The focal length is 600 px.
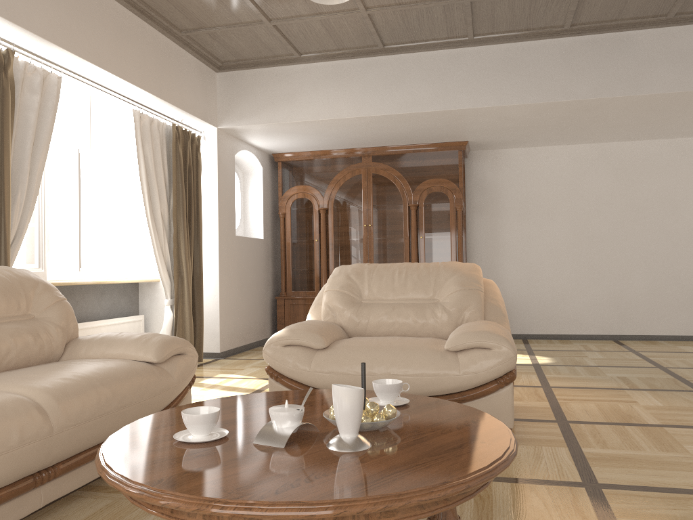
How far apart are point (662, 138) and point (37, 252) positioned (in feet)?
21.2

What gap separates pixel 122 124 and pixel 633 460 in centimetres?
517

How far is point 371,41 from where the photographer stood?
5378 mm

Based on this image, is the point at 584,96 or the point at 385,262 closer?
the point at 584,96

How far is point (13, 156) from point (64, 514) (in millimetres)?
2444

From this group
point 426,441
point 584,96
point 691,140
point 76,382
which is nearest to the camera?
point 426,441

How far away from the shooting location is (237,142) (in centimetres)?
648

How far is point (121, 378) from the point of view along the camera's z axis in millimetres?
2412

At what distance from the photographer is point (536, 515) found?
6.75ft

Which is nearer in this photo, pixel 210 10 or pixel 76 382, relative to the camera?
pixel 76 382

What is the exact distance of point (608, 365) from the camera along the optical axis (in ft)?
16.9

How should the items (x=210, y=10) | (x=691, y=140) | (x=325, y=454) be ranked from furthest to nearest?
(x=691, y=140) → (x=210, y=10) → (x=325, y=454)

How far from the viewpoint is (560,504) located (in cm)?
215

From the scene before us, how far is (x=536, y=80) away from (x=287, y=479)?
15.8 feet

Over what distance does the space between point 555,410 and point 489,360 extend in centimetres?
99

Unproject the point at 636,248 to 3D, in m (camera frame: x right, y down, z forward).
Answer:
(3.34, -0.14, 6.92)

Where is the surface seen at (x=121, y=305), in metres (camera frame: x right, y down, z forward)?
(-2.21, 0.44, 5.89)

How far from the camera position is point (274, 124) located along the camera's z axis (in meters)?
5.89

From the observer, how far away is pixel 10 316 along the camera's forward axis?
262 centimetres

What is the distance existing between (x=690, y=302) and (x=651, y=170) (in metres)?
1.56

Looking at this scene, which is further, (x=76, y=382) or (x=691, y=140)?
(x=691, y=140)

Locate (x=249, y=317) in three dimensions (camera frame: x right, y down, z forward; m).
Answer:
(-1.08, 0.65, 6.69)

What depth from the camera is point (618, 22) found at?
502 centimetres
